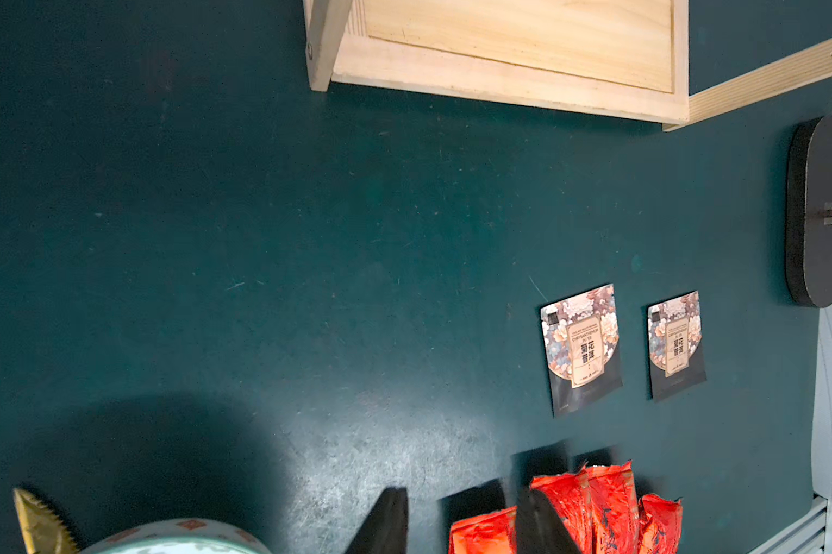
If I add a logo on one half, which half makes it overlap the red sachet at (613,490), left or right?
right

Hit the red sachet at (613,490) from its right side, as seen in the image: would it move toward the picture's middle?
yes

